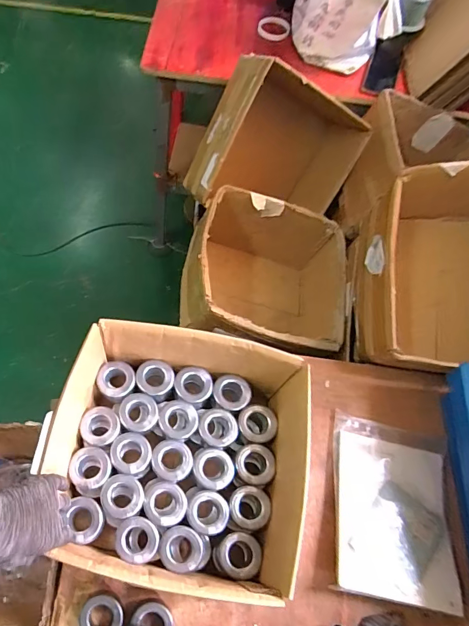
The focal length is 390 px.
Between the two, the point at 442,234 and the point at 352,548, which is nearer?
the point at 352,548

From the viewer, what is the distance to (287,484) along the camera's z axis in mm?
570

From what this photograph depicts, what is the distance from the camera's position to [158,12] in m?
1.273

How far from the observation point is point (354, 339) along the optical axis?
0.872m

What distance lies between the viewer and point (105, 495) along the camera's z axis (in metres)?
0.514

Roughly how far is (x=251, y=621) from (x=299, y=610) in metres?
0.078

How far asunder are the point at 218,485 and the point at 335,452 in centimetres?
23.9

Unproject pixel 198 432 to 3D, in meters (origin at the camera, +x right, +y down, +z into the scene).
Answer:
(-0.061, 0.199, 0.612)

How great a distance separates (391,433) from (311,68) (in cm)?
95.7

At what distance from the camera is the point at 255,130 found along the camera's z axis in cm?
99.1

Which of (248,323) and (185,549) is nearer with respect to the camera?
(185,549)

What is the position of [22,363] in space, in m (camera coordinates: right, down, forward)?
(-0.778, 0.194, 1.309)

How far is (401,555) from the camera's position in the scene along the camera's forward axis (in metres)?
0.597

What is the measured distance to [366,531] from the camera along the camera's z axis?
61.6 cm

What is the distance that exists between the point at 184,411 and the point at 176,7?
1180 millimetres

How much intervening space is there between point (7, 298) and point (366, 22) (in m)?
1.328

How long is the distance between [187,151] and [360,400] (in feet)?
3.868

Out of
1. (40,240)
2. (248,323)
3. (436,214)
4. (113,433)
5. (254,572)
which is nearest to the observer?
(254,572)

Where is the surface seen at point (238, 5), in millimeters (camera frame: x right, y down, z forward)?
(-18, -824, 1267)

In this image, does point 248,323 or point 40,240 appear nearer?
point 248,323

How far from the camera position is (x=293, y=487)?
563mm

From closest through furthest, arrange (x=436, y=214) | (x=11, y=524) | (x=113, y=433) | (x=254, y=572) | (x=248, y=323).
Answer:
1. (x=11, y=524)
2. (x=254, y=572)
3. (x=113, y=433)
4. (x=248, y=323)
5. (x=436, y=214)

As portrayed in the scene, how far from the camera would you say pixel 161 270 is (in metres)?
1.618
